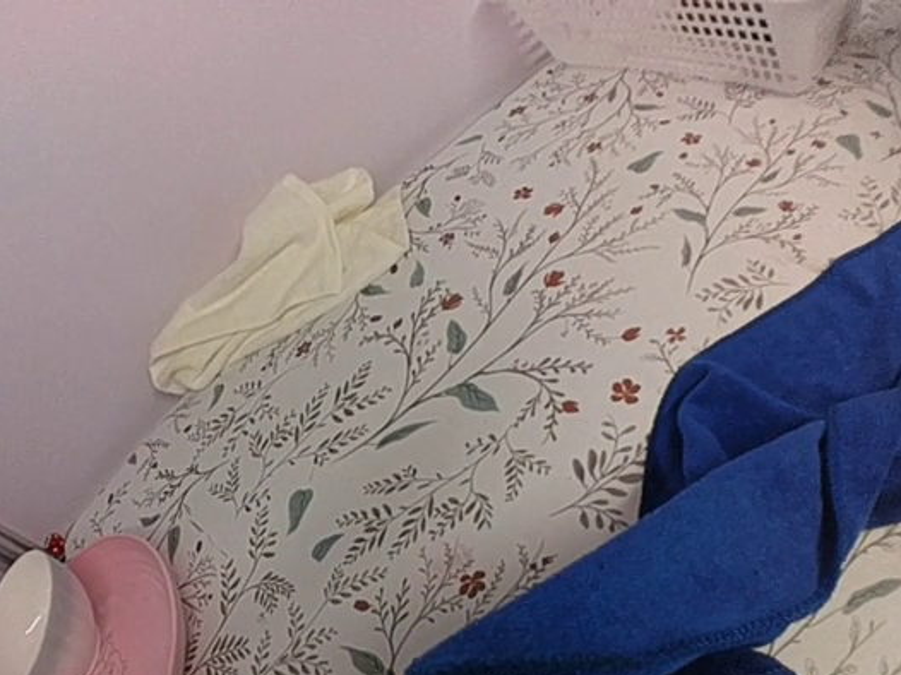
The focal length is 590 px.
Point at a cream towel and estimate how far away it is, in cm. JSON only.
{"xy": [316, 240], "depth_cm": 47.1}
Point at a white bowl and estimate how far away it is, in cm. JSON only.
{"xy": [23, 626], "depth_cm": 36.7}
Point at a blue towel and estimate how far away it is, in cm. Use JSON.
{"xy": [833, 441], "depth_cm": 20.1}
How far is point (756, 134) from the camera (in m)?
0.349
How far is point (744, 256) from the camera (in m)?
0.302
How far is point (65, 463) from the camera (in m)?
0.489
